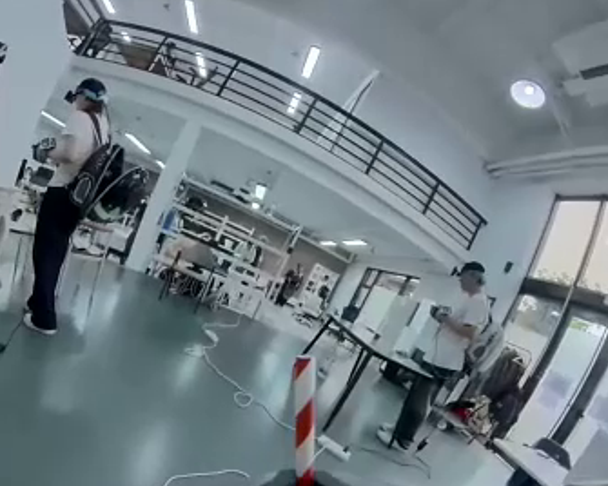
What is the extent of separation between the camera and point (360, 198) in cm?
485.8

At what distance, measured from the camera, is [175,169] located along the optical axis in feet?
14.158

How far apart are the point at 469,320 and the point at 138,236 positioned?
4691mm

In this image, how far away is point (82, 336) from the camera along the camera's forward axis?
1729 millimetres

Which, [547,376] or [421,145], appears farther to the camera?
[421,145]

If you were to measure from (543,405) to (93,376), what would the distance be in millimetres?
5196

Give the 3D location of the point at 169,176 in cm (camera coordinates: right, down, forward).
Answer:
(-210.4, -114.2, 429.5)

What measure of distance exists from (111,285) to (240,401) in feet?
8.678

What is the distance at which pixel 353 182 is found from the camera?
4767 millimetres

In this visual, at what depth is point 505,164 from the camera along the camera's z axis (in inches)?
202.73

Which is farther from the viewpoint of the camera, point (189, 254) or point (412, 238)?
point (412, 238)

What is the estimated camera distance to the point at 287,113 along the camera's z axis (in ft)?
16.411

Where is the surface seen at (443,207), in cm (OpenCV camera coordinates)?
(266.8, -79.0, 516.4)

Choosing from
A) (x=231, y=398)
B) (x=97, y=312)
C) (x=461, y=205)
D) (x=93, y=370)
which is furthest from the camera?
(x=461, y=205)

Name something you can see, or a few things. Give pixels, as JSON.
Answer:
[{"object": "red-and-white striped straw", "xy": [300, 465]}]

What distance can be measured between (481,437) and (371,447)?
2.389 metres

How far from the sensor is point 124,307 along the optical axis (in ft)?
8.967

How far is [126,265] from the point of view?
4.240 metres
